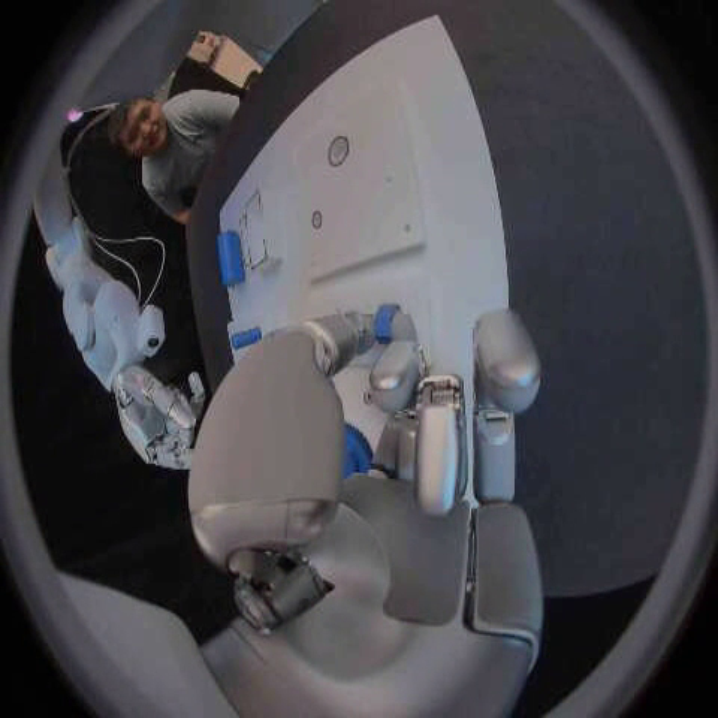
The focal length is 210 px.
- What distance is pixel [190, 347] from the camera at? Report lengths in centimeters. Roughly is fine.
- 55 centimeters
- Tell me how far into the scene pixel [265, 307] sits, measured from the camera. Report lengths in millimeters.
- 242 millimeters
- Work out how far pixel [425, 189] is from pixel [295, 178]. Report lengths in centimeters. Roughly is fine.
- 13 centimeters
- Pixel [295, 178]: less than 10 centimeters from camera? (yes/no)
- no
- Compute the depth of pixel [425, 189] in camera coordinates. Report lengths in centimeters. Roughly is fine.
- 12 centimeters
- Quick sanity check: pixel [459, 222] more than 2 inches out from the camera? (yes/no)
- yes
